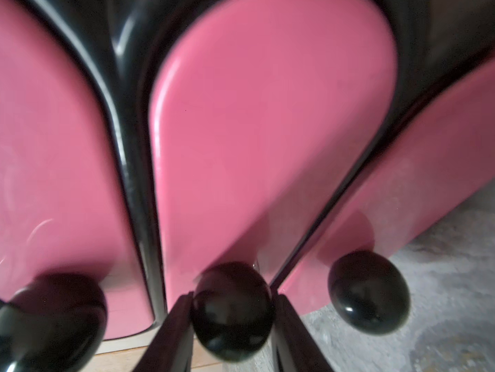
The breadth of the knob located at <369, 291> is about 30 mm.
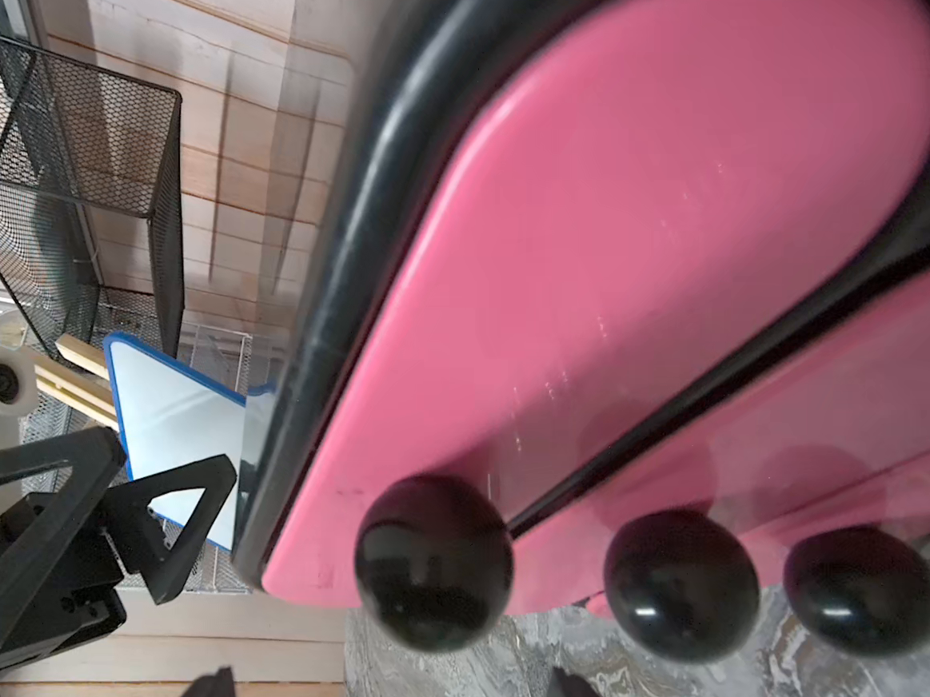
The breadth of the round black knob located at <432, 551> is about 27 mm.
